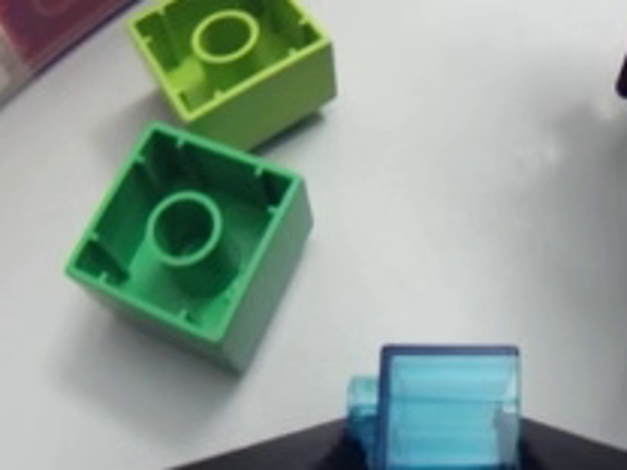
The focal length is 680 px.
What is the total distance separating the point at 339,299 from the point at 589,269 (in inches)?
1.94

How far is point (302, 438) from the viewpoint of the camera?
0.304 ft

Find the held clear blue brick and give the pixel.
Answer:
[450, 438]

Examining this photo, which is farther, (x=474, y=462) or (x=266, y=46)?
(x=266, y=46)

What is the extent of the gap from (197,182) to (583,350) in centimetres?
7.9

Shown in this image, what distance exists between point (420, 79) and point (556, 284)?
2.16 inches

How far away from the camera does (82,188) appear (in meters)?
0.14

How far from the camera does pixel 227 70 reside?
0.13m

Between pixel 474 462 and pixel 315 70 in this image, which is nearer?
pixel 474 462

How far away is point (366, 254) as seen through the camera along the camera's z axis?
0.13 meters

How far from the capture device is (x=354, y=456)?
9.8 cm

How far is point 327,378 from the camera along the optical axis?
122mm

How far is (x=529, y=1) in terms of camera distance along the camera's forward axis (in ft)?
0.51

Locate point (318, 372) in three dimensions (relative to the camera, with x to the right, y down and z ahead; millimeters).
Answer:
(1, 25, 123)

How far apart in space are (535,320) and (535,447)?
1.76 inches

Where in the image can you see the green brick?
(194,236)

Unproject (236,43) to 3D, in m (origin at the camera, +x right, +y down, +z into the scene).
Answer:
(-0.017, -0.039, 0.138)

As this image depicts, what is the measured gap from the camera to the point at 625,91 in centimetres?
12.4

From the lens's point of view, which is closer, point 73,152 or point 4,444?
point 4,444
